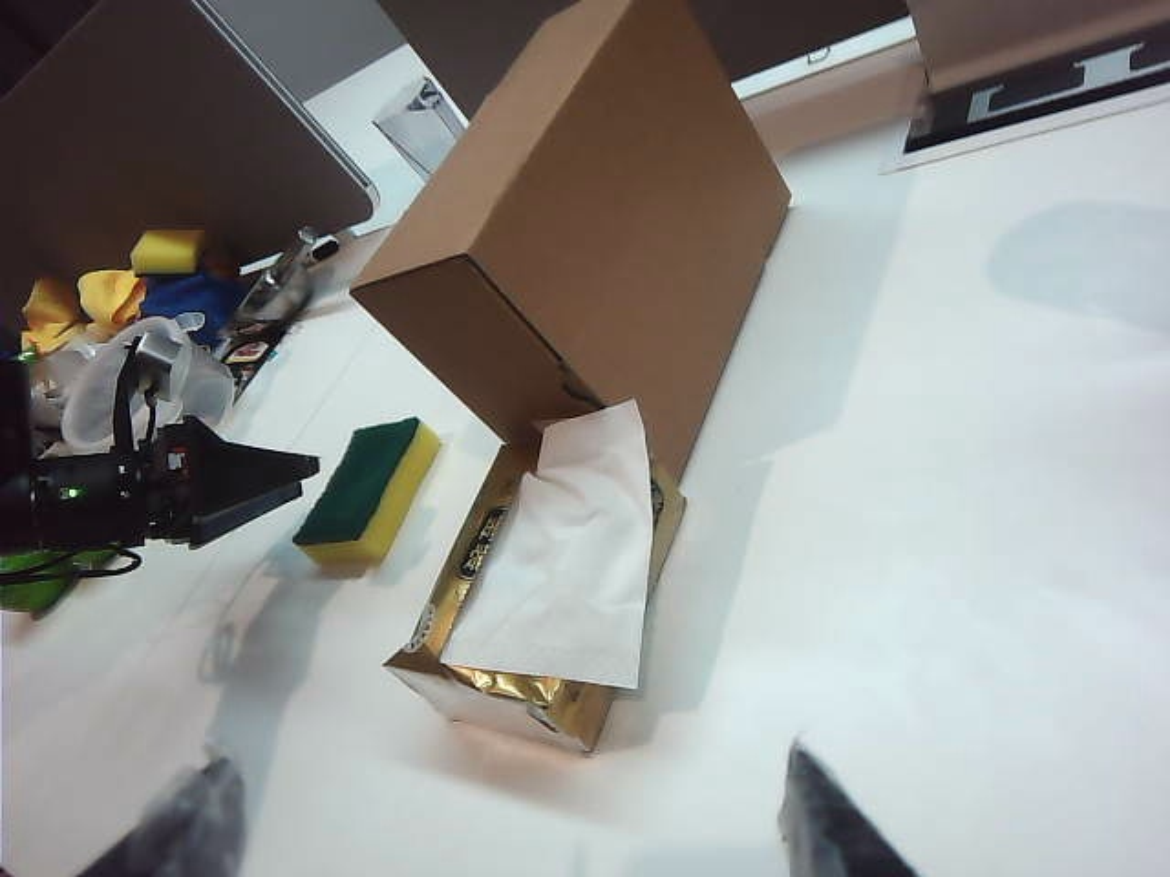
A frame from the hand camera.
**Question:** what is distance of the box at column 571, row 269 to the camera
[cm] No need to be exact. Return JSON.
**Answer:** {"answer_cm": 38}

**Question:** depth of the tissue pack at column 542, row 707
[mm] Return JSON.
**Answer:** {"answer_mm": 336}

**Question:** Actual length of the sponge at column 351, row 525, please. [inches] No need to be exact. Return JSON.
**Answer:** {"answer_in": 4}

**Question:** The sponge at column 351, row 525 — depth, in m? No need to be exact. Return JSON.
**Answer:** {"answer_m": 0.55}

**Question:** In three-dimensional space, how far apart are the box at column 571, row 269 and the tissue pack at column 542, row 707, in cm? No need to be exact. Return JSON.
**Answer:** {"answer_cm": 19}

